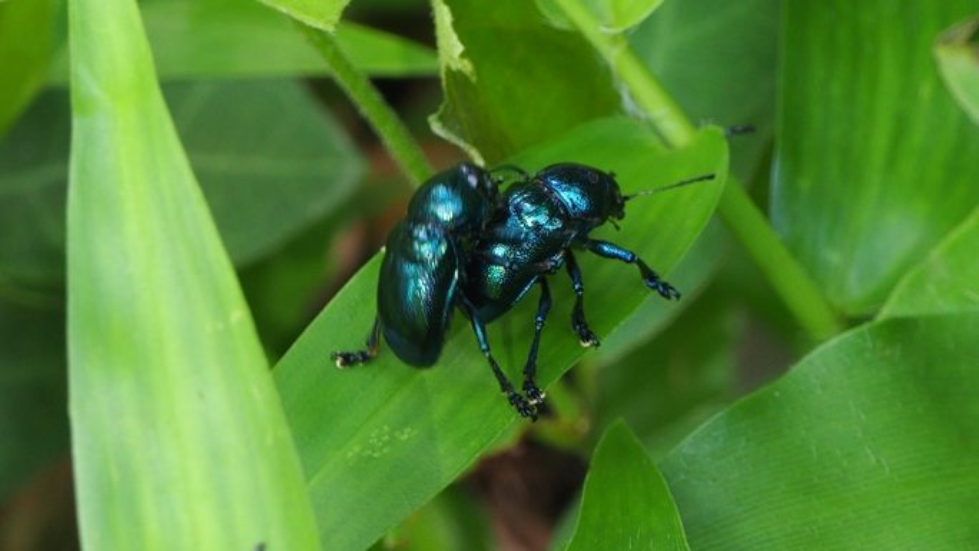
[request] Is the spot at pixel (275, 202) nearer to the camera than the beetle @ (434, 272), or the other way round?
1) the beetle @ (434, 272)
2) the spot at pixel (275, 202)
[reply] 1
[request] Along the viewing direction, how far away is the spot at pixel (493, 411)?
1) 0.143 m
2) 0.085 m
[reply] 2
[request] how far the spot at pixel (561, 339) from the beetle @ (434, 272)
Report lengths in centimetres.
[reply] 0.9 cm
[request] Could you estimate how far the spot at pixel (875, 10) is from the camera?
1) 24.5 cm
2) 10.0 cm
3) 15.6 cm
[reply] 2
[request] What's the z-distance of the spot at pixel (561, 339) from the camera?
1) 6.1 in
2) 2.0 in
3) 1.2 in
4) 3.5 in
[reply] 4
